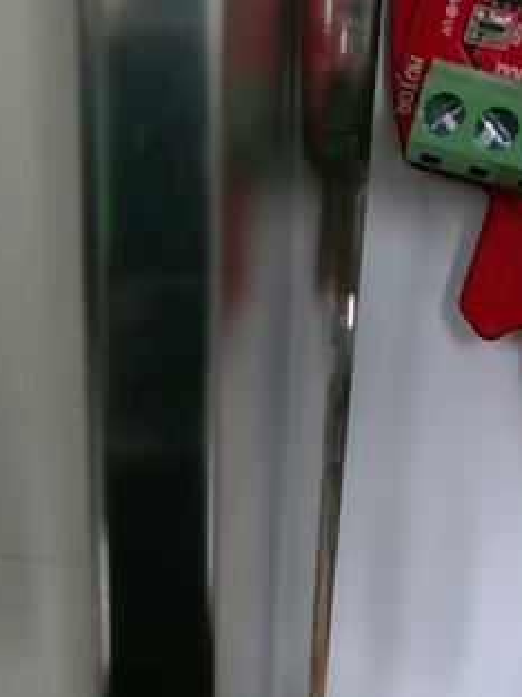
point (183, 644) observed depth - 79 mm
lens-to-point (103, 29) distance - 66 mm
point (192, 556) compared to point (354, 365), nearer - point (192, 556)
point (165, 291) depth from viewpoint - 70 mm
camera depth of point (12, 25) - 97 mm
